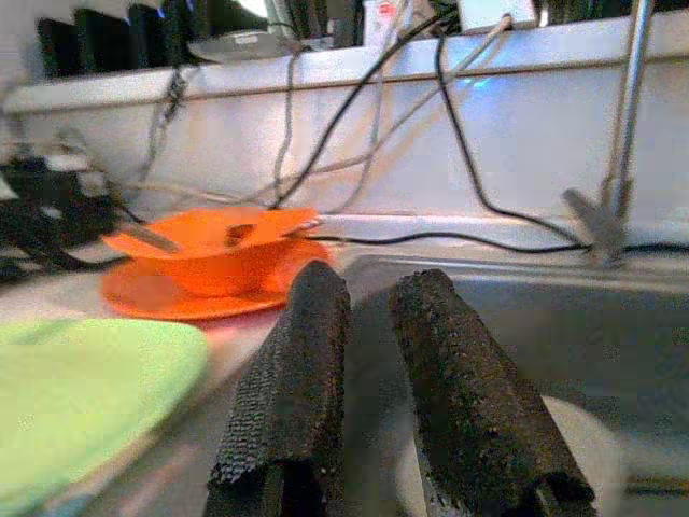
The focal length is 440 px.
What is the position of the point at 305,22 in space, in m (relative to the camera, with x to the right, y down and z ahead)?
(-0.055, -0.324, 0.600)

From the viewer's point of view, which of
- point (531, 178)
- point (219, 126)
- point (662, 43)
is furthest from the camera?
point (219, 126)

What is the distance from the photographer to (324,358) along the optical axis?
0.070 metres

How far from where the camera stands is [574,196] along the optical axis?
0.406m

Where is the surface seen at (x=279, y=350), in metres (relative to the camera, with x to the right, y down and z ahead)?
(-0.011, 0.016, 0.070)

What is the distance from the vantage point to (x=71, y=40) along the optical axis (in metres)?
0.730

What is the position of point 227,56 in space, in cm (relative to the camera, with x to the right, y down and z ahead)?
(-14.8, -24.9, 54.2)

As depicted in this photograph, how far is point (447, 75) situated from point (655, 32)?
193 mm

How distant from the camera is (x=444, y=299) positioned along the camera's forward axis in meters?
0.086

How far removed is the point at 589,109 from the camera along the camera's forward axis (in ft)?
1.499

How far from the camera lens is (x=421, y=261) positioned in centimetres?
48.5

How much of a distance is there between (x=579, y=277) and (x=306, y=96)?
384 mm

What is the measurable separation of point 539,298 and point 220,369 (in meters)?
0.314

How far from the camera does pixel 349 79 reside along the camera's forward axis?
518mm

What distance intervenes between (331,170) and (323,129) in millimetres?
64

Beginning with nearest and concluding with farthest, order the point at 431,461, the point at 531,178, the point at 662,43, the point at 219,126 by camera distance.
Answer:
the point at 431,461 → the point at 662,43 → the point at 531,178 → the point at 219,126

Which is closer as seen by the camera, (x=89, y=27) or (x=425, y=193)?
(x=425, y=193)

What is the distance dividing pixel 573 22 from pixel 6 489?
573 mm

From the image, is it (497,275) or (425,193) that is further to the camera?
(425,193)

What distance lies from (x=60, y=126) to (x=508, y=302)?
30.08 inches

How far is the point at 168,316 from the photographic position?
35.1 centimetres

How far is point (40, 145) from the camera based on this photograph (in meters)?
0.697

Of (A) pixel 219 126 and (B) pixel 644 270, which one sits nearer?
(B) pixel 644 270
